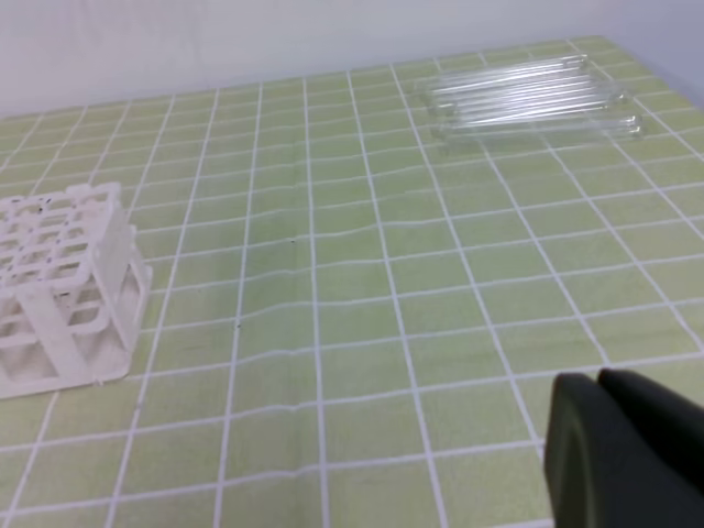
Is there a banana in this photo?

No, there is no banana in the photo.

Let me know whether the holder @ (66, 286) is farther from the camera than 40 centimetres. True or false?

False.

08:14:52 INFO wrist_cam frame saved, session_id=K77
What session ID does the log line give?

K77

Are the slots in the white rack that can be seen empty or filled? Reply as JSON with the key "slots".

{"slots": "empty"}

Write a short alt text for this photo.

White rack and clear tubes on a green grid surface

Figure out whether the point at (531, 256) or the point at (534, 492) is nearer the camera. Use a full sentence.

When the point at (534, 492) and the point at (531, 256) are compared by distance to the camera, the closer is the point at (534, 492).

